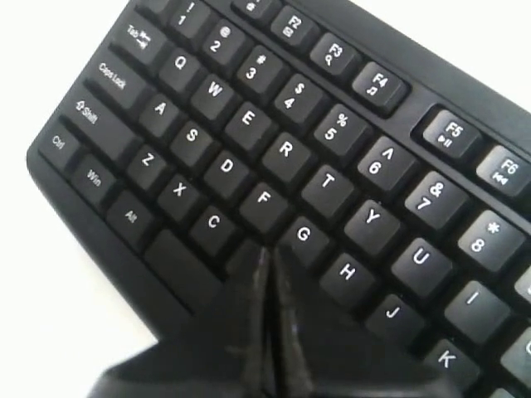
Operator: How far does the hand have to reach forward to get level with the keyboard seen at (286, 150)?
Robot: 0.042 m.
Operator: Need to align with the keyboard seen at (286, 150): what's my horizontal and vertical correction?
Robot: Right: 0.007 m / up: 0.033 m.
